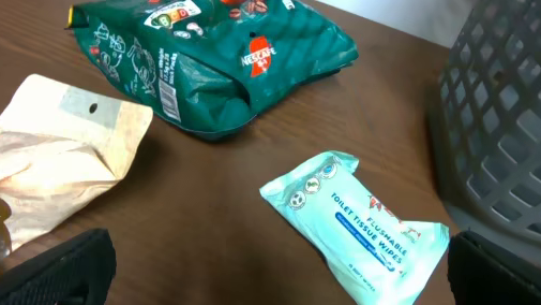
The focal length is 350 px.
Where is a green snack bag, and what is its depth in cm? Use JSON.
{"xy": [205, 48], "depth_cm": 27.3}
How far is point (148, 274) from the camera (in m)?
0.215
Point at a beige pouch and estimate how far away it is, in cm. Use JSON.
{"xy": [28, 168], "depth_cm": 19.2}
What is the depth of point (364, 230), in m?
0.225
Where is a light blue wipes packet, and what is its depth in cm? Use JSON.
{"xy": [382, 251], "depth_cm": 22.0}
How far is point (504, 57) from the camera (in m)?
0.268
